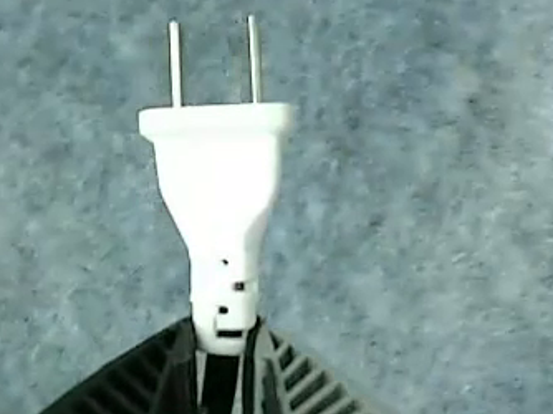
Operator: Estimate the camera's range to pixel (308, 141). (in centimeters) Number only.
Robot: 16.1
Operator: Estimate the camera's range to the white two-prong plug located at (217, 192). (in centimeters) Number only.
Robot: 11.5
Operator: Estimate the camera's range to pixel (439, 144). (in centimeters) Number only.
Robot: 16.0
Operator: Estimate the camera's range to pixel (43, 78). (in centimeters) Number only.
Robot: 15.5
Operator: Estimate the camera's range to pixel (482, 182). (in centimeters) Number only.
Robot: 16.2
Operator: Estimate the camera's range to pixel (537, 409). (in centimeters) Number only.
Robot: 18.5
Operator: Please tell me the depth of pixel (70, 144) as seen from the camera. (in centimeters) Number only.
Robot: 16.1
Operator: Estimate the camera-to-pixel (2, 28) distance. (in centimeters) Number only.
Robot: 15.1
